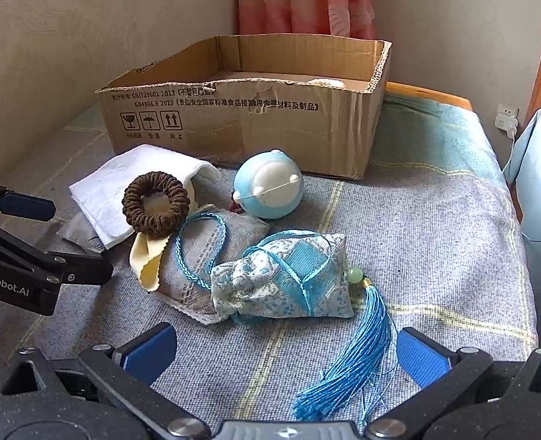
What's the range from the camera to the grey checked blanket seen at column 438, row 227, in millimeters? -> roughly 224 millimeters
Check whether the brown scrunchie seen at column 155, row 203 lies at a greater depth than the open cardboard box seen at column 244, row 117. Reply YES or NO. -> NO
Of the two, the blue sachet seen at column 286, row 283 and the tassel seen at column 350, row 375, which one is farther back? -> the blue sachet
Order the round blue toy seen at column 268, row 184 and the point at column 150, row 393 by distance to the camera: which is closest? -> the point at column 150, row 393
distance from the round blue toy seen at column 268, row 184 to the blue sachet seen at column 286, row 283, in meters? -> roughly 0.071 meters
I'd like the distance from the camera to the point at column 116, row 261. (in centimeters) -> roughly 22.1 centimeters
